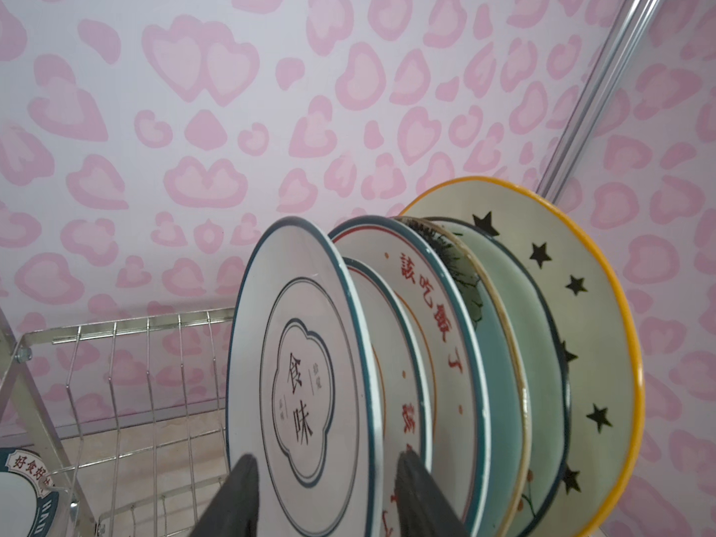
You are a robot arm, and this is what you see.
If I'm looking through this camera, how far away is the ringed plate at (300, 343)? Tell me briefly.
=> It's roughly 0.170 meters from the lens.
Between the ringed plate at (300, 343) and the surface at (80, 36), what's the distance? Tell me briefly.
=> Roughly 0.378 meters.
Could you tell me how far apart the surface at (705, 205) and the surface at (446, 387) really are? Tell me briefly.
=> Roughly 0.566 meters in a straight line.
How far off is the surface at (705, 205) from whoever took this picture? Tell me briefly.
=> Around 0.507 meters.
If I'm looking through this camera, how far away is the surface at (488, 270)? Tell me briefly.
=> I'd estimate 0.175 meters.
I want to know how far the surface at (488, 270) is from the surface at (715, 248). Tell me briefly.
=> That's roughly 0.523 meters.
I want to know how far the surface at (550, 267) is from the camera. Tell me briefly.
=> Looks like 0.190 meters.
